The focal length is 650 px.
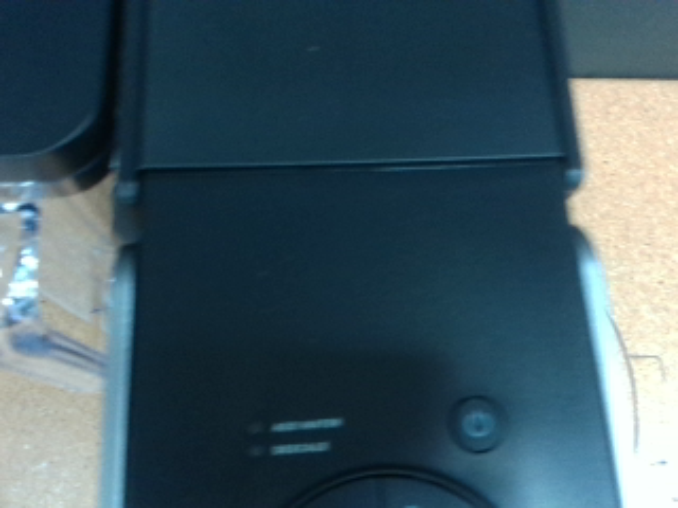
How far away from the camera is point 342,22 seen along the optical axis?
178 mm

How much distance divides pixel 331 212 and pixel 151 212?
0.04 meters

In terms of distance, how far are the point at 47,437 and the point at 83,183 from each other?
0.30 meters

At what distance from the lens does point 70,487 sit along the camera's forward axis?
1.363 ft

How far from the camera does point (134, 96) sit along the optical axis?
6.56 inches

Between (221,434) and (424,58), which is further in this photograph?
(424,58)

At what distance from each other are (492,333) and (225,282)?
0.212 ft

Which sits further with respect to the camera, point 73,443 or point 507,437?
point 73,443

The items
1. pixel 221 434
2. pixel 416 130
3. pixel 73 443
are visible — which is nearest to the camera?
pixel 221 434

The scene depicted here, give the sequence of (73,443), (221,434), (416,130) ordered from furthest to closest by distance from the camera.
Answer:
(73,443), (416,130), (221,434)

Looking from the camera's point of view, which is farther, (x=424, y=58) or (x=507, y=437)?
(x=424, y=58)

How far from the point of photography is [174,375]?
14.7 centimetres

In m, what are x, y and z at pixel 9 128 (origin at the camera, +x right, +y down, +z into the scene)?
(-0.083, -0.031, 0.160)

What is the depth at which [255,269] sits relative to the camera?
6.10 inches

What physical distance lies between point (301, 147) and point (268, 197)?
1.6 centimetres

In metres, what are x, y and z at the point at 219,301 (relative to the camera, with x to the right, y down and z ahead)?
(-0.031, 0.011, 0.152)

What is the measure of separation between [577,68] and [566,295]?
420mm

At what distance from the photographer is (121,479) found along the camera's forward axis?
14.0 cm

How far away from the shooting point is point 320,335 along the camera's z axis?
0.497ft

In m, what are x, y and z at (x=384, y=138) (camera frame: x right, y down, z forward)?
(0.009, -0.030, 0.169)

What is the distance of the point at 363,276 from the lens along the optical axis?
157mm

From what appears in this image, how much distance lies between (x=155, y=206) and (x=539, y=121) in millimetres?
102

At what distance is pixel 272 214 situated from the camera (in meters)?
0.16
